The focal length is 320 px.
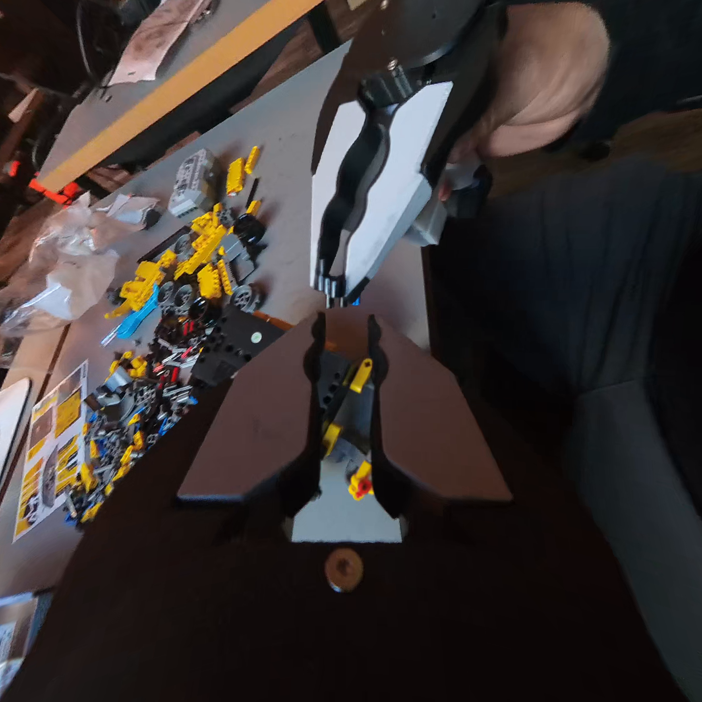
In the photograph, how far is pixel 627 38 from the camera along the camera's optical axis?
0.168 metres

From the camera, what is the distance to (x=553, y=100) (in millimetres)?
170

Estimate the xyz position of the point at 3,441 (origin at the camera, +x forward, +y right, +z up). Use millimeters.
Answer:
(475, -519, -135)

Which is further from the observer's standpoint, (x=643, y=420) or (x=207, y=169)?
(x=207, y=169)

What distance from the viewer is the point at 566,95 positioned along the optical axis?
0.170m

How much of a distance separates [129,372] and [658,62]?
51.7cm

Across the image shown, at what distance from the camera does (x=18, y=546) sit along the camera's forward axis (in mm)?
372

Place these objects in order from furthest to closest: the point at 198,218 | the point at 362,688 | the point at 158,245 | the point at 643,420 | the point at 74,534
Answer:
1. the point at 158,245
2. the point at 198,218
3. the point at 74,534
4. the point at 643,420
5. the point at 362,688

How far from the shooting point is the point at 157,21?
505 mm

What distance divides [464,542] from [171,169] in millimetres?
696

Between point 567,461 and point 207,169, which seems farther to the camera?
point 207,169

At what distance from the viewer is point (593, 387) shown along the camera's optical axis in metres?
0.273

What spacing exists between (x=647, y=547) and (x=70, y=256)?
78.8 cm

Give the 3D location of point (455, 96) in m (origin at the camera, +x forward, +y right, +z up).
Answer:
(0.134, 0.044, 0.107)

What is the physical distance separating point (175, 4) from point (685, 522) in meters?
0.882

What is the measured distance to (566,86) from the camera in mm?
167

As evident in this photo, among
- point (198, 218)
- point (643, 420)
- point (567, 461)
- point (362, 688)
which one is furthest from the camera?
point (198, 218)

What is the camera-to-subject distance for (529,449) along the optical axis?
75 millimetres

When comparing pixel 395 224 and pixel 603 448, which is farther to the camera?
pixel 603 448

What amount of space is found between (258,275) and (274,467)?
0.309 metres

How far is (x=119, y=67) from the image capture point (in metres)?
0.539

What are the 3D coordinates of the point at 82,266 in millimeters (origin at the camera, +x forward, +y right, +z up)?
(454, -386, 122)

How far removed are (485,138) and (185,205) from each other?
1.241 ft
